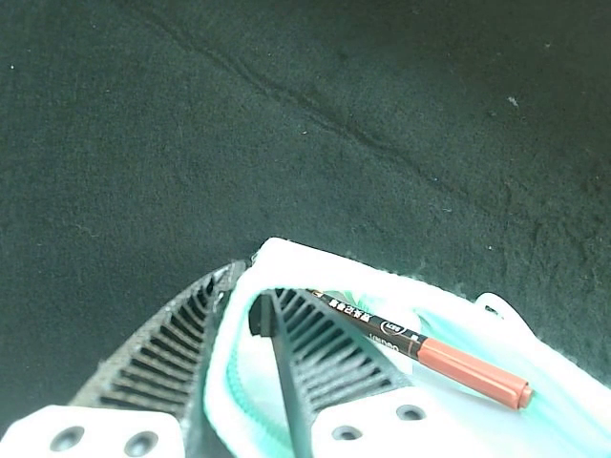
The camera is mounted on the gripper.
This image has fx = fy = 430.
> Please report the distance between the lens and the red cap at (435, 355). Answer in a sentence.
Measured from the camera, the red cap at (435, 355) is 5.2 inches away.
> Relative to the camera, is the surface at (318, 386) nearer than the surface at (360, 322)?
yep
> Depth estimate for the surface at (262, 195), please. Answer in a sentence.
In this image, the depth of the surface at (262, 195) is roughly 7.5 inches.
